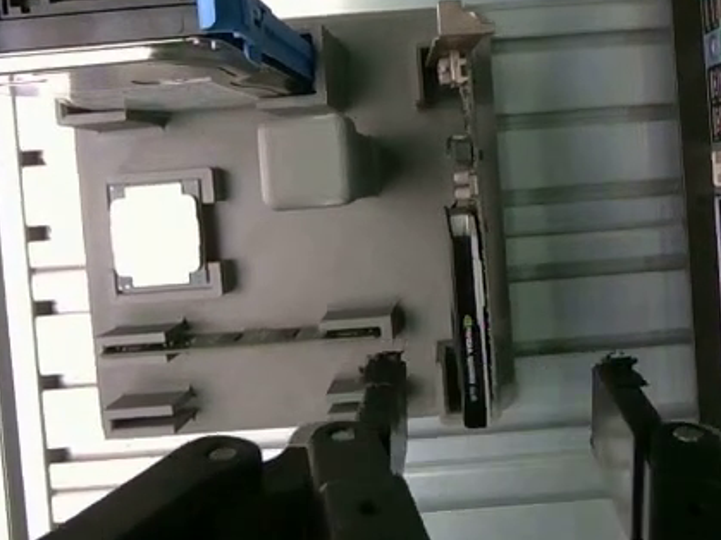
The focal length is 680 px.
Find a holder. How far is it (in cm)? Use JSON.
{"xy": [308, 270], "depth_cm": 35.1}
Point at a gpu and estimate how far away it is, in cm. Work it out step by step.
Location: (468, 284)
Edges: (463, 206), (478, 427)
Span in the image = sqrt((478 - 463)**2 + (427 - 206)**2) = 222 px
Physical span ~ 9.2 cm
Depth = focal length * physical span / span in the image = 680 * 9.2 / 222 = 28.2 cm
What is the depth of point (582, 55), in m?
0.353
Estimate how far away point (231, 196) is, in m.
0.350
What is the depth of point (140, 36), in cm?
19.9
